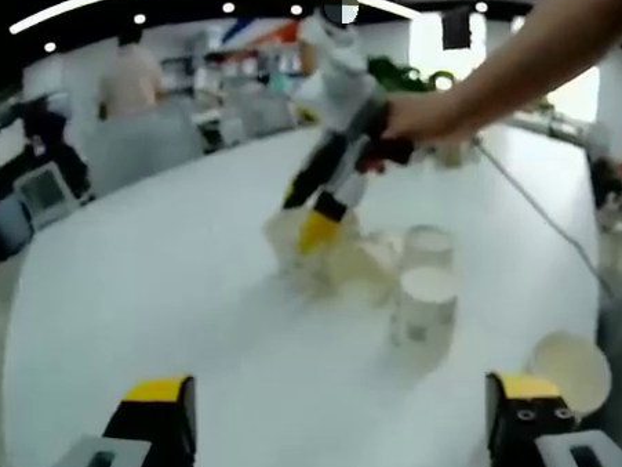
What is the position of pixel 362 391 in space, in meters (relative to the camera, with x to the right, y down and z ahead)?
(0.043, 0.139, 0.229)

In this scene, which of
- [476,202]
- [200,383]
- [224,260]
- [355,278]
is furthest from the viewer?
[476,202]

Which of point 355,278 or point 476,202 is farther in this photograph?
point 476,202

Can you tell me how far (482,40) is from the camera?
355.1 centimetres

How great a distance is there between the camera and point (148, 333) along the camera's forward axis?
12.05 inches

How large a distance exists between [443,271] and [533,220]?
39.7cm

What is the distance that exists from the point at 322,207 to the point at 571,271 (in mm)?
401

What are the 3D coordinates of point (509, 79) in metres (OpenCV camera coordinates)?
(0.175, -0.144, 0.194)

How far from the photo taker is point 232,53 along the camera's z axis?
13.775ft

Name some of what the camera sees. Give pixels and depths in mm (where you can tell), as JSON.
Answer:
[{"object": "cable", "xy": [533, 201]}, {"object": "white table", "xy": [179, 286], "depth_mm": 383}]

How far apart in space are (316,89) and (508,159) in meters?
0.90

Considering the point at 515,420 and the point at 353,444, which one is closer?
the point at 515,420

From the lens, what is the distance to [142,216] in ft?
2.04

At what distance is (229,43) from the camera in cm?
415.5

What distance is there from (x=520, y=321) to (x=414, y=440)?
193 millimetres

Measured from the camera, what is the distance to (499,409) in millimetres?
73

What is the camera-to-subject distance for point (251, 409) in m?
0.22

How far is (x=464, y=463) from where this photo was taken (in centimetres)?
15.2
